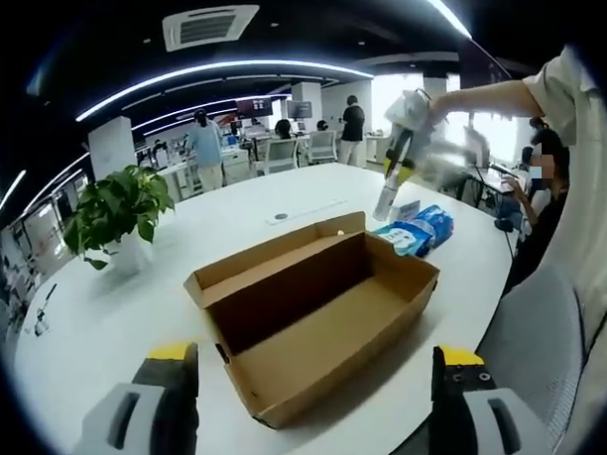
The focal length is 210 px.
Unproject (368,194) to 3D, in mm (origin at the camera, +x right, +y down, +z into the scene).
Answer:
(251, -131, 783)

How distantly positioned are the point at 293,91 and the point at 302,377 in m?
6.642

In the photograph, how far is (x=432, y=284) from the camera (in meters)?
0.243

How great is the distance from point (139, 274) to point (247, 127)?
10.623 ft

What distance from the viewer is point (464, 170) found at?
31.17 inches

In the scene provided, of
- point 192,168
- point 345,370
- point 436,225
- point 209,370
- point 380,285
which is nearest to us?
point 345,370

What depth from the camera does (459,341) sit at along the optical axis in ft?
0.723

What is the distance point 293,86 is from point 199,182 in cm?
448.3

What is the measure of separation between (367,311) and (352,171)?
3.091ft

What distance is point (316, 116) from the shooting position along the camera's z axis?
5513 mm

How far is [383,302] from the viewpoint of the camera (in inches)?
12.56

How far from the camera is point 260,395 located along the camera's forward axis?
197mm

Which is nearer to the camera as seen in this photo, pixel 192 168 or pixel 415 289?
pixel 415 289

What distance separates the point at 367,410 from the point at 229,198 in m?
0.878

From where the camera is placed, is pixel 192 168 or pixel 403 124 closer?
pixel 403 124

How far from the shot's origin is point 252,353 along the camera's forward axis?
0.255 m

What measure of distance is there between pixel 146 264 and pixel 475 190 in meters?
2.215

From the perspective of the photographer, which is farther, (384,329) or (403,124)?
(403,124)

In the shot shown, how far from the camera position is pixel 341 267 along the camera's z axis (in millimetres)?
350

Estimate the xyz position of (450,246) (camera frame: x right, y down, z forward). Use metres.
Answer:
(0.382, 0.039, 0.445)

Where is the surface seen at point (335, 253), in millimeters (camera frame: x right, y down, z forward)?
(52, 42, 334)

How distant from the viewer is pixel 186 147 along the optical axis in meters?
2.338

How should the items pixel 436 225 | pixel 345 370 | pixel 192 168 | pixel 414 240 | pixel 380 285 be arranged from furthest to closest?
pixel 192 168
pixel 436 225
pixel 414 240
pixel 380 285
pixel 345 370
